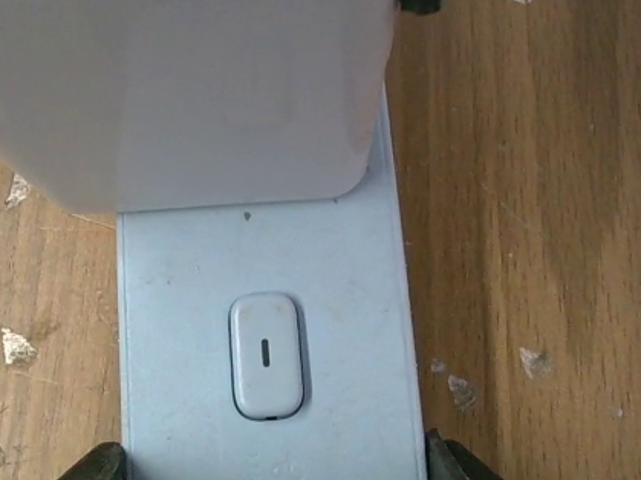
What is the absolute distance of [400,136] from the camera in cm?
13.1

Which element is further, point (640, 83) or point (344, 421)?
point (640, 83)

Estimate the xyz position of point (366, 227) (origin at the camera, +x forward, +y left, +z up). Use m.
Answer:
(0.093, -0.007, 0.002)

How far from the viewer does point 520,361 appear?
0.383 feet

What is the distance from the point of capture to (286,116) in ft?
0.22

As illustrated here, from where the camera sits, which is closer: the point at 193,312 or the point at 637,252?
the point at 193,312

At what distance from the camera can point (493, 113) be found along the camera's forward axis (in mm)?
133

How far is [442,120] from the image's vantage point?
0.436 feet

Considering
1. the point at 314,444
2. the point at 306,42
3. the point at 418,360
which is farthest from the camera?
the point at 418,360

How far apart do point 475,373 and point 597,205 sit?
0.04 m

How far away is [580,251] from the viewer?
124 mm

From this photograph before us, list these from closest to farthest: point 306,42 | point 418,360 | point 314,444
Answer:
point 306,42 < point 314,444 < point 418,360

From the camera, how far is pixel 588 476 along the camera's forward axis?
0.362 ft

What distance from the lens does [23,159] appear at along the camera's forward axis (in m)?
0.07

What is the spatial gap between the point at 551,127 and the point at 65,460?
121mm

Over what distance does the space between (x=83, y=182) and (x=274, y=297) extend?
0.03 m

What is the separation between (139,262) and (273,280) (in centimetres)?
2.1

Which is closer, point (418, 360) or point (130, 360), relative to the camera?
point (130, 360)

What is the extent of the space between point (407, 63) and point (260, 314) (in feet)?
0.25

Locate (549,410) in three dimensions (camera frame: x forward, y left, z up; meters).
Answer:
(0.114, -0.043, -0.032)

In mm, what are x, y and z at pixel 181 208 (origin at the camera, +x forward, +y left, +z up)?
(92, 22, 5)

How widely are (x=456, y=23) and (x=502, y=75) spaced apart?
0.02 metres

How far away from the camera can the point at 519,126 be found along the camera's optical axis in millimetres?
132
